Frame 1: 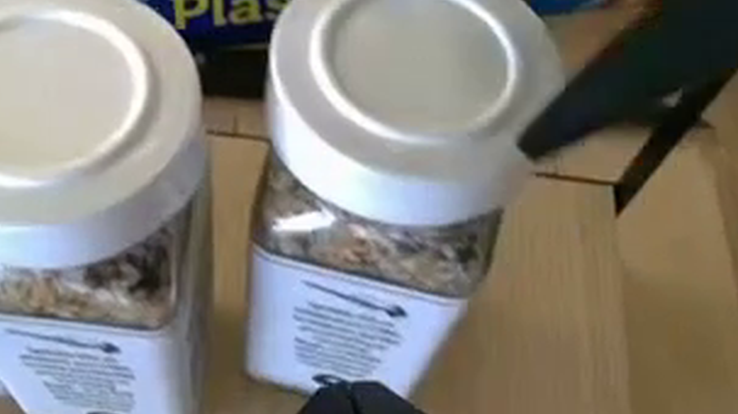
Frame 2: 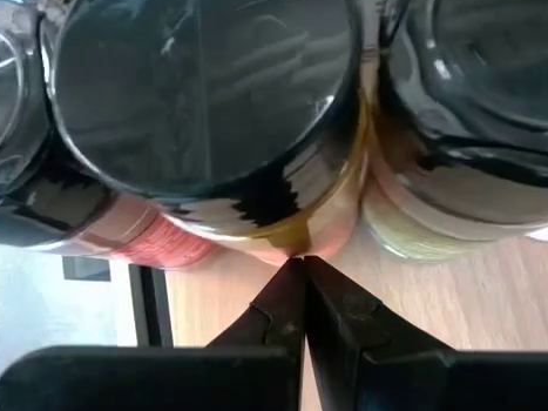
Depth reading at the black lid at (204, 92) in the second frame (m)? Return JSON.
{"answer_m": 0.051}
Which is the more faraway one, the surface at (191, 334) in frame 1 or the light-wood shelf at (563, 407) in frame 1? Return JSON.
{"answer": "light-wood shelf at (563, 407) in frame 1"}
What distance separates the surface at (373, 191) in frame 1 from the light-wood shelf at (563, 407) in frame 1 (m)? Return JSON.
{"answer_m": 0.118}
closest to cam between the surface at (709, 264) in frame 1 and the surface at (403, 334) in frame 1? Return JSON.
{"answer": "surface at (403, 334) in frame 1"}
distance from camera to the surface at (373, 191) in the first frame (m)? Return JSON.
{"answer_m": 0.116}
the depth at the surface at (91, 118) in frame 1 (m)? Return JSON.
{"answer_m": 0.108}
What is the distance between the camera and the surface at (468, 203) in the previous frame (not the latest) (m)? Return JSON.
{"answer_m": 0.120}
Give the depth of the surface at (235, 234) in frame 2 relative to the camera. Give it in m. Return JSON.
{"answer_m": 0.074}
